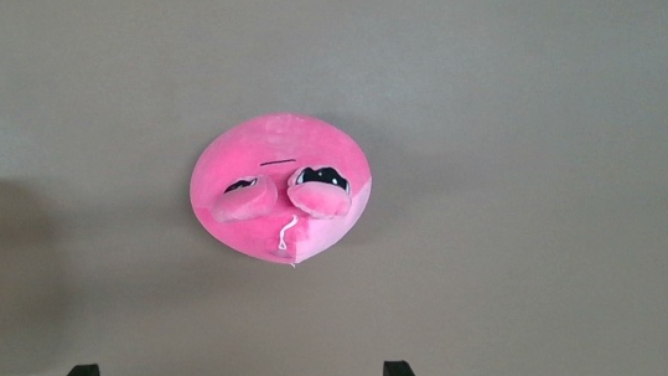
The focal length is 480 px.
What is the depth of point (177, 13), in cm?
56.0
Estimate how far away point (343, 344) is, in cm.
60.5
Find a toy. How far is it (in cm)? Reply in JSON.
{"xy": [280, 188], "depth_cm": 44.1}
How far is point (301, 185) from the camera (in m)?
0.41
